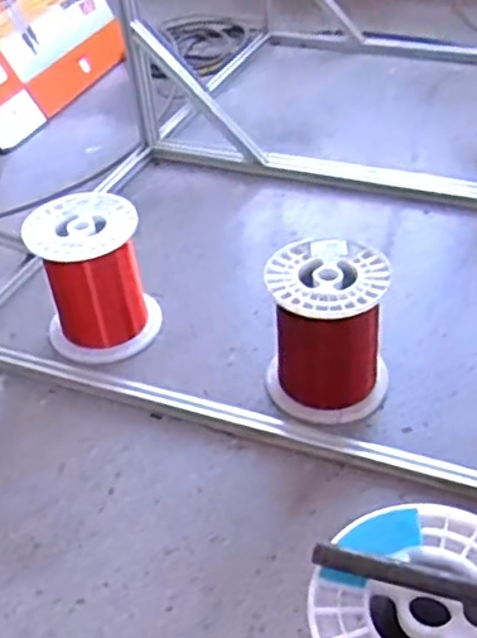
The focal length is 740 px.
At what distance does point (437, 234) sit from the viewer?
1606 millimetres

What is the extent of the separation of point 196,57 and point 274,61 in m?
0.255

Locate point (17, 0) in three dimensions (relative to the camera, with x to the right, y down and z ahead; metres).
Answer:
(-0.592, -0.849, 2.111)

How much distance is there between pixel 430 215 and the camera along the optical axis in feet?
5.364

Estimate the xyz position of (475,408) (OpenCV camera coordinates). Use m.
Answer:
(0.388, 0.148, 1.194)

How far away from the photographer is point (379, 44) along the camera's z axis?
7.372ft

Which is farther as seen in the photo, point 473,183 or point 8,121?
point 8,121

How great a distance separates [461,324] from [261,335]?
0.364 m

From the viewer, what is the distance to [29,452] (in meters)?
1.207

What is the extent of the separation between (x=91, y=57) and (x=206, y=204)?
0.723 m

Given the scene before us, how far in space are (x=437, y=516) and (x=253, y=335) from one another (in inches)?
32.78

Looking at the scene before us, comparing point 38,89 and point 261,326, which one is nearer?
point 261,326

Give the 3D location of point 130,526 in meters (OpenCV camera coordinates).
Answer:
(-0.158, 0.305, 1.079)

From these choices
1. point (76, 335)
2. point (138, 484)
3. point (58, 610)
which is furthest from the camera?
point (76, 335)

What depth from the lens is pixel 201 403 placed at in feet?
4.109

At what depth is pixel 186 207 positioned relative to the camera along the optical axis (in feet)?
5.920

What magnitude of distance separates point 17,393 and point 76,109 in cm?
107.1

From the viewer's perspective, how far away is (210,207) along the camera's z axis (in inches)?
70.80

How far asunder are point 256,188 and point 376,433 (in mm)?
823

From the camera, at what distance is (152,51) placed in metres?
1.766

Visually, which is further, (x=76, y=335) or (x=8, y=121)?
(x=8, y=121)

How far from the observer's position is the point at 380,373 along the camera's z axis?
4.141 ft

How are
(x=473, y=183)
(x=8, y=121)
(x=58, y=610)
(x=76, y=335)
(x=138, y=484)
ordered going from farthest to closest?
(x=8, y=121), (x=473, y=183), (x=76, y=335), (x=138, y=484), (x=58, y=610)
